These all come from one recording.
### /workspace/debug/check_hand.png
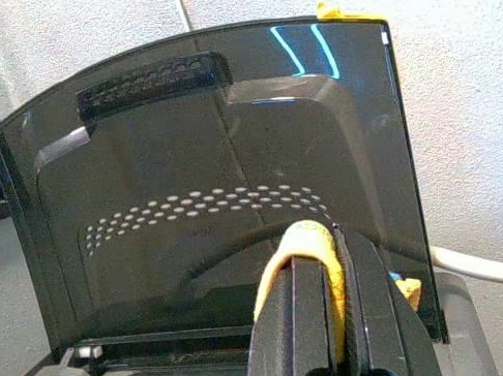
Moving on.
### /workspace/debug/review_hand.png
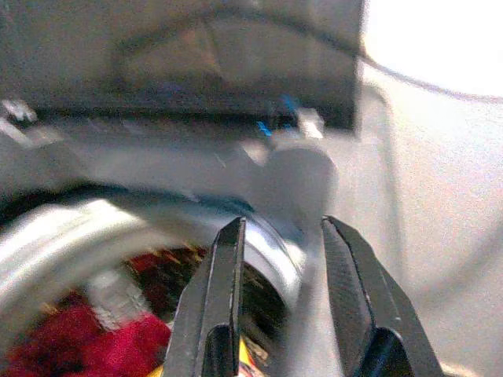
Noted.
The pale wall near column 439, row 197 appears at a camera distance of 44.1 cm.
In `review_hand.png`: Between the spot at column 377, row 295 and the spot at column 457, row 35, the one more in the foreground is the spot at column 377, row 295.
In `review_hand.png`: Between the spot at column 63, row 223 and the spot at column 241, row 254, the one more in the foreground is the spot at column 241, row 254.
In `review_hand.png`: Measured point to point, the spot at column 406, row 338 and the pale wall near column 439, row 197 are 44.0 cm apart.
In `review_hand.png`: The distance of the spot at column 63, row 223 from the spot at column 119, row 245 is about 8.4 cm.
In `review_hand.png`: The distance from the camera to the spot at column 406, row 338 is 6.6 cm.
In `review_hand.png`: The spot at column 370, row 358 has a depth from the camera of 7.2 cm.
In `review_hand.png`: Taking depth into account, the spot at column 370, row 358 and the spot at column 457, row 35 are 40.1 cm apart.
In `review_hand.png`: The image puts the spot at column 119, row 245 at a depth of 47.7 cm.
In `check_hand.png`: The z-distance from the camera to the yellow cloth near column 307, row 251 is 8.5 cm.
